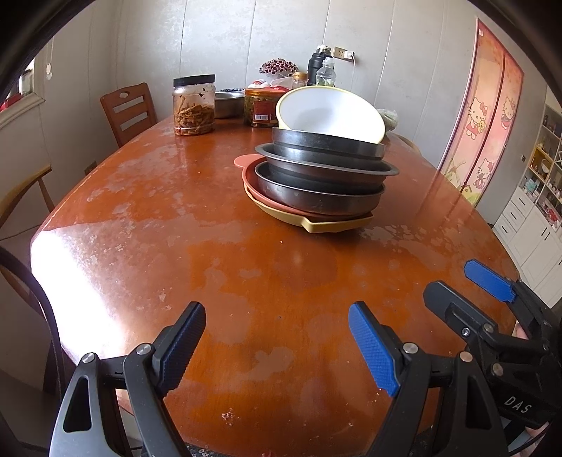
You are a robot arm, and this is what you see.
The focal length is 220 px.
Q: Depth check: is the spot at pixel (372, 194) in front of the spot at pixel (306, 74) from the camera's point of view? Answer yes or no.
A: Yes
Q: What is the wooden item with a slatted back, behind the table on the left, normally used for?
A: It is normally used for sitting on.
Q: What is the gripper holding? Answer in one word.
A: Nothing
Q: Which is further off, the spot at pixel (328, 140) or the spot at pixel (267, 223)?
A: The spot at pixel (267, 223)
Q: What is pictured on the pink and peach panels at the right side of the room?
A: Cartoon cat characters
Q: I want the one farther from the camera, the spot at pixel (307, 392) or the bowl at pixel (330, 112).
A: The bowl at pixel (330, 112)
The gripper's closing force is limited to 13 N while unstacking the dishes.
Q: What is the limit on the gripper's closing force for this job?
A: 13 N
